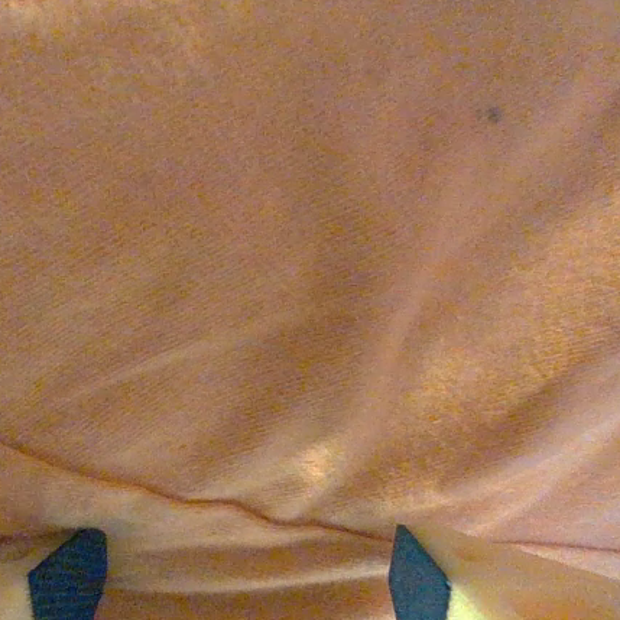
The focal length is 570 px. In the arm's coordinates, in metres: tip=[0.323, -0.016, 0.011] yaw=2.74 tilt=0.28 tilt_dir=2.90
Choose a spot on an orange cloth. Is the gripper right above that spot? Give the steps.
Orange cloth: pixel (237, 282)
Spot straight below the gripper: (239, 516)
Gap right in the picture: about -0.001 m
Gap up in the picture: about 0.042 m
Picture right, in the arm's axes = (cos(yaw), sin(yaw)) = (cos(2.74), sin(2.74)) = (-0.920, 0.391)
Picture up, in the arm's axes = (-sin(yaw), cos(yaw)) = (-0.391, -0.920)
Move = gap right * picture right + gap up * picture up = -0.001 * (-0.920, 0.391) + 0.042 * (-0.391, -0.920) = (-0.016, -0.039) m
Target = tip + move = (0.323, -0.016) + (-0.016, -0.039) = (0.307, -0.055) m
Length of the move = sqrt((-0.016)^2 + (-0.039)^2) = 0.042 m
Lined up (within 0.02 m)? 0.042 >= 0.02, so no
